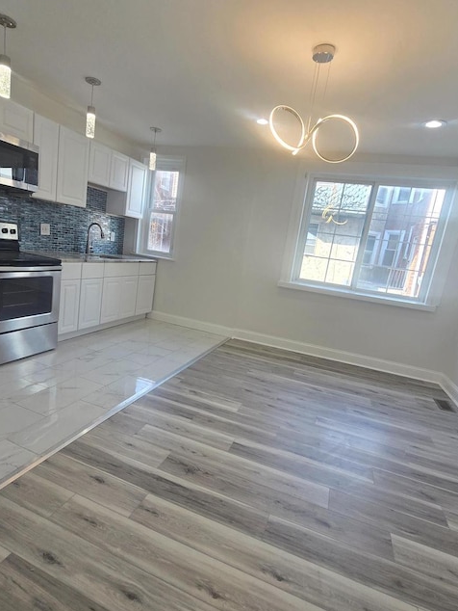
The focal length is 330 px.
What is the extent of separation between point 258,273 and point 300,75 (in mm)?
2434

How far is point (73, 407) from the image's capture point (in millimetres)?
2266

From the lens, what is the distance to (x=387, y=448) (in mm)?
2401

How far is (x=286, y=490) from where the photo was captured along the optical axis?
1.80 metres

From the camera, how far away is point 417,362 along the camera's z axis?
4112mm

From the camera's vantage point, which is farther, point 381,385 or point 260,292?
point 260,292

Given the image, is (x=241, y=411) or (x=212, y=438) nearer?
(x=212, y=438)

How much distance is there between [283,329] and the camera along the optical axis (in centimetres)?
458

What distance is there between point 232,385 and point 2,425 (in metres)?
1.83

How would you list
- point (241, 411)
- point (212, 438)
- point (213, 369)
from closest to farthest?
point (212, 438) < point (241, 411) < point (213, 369)

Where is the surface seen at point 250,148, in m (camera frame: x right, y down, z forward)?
(0.26, -2.02, 4.41)

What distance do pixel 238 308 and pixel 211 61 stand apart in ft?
9.57

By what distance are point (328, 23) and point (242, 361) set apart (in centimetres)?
290

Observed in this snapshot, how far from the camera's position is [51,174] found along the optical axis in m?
3.32

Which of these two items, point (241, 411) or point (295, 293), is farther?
point (295, 293)

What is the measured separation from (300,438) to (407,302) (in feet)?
8.43

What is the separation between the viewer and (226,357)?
3.85 m

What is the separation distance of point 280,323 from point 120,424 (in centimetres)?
288

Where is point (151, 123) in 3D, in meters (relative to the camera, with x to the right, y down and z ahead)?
(-0.92, -2.11, 3.91)

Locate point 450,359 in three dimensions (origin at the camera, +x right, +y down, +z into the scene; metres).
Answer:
(2.56, 0.65, 3.97)

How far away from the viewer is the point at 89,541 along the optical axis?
4.26 feet

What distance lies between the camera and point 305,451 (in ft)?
7.19

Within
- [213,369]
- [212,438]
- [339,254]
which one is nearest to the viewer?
[212,438]
